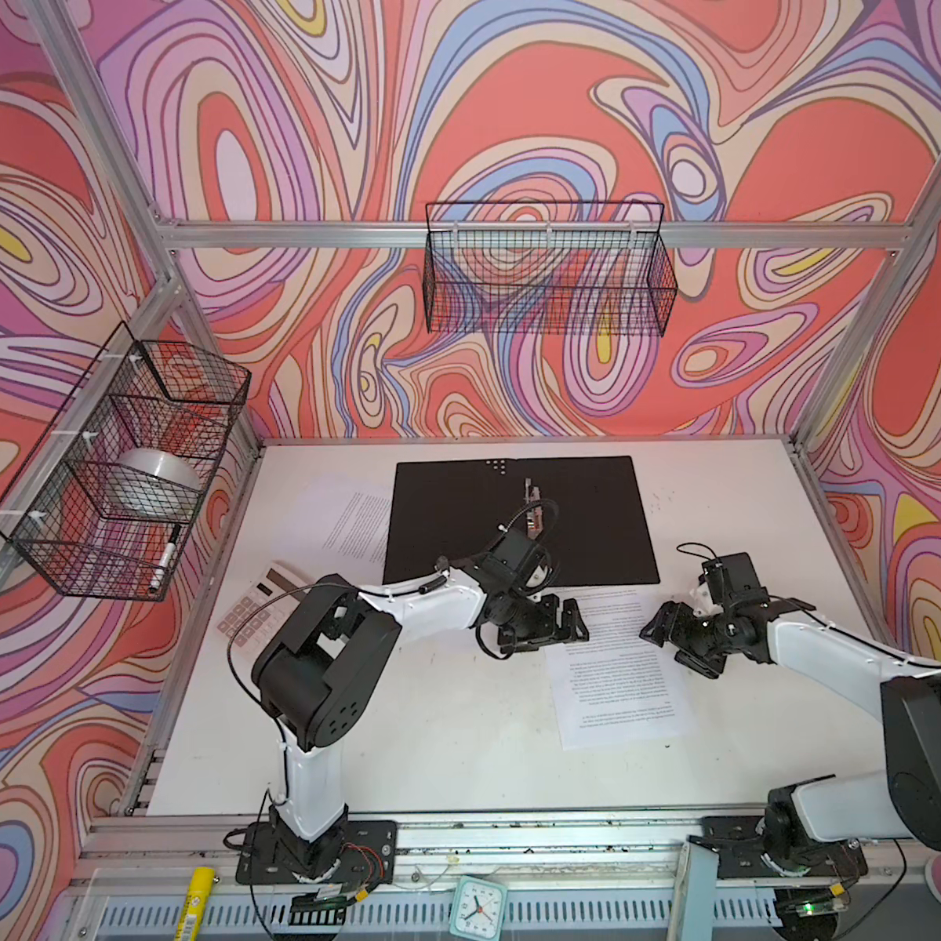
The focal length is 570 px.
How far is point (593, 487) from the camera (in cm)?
114.5
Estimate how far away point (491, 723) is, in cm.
86.8
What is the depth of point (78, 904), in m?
0.71
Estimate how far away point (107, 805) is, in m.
0.81
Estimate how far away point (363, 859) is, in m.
0.74
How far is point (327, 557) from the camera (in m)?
1.05
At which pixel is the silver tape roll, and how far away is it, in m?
(151, 479), 0.704 m
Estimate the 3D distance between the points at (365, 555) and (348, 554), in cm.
3.1
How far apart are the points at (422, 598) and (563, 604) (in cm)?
32.7
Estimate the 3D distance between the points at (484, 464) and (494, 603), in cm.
53.1
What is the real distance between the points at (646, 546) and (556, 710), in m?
0.35
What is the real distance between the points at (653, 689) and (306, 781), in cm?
54.0
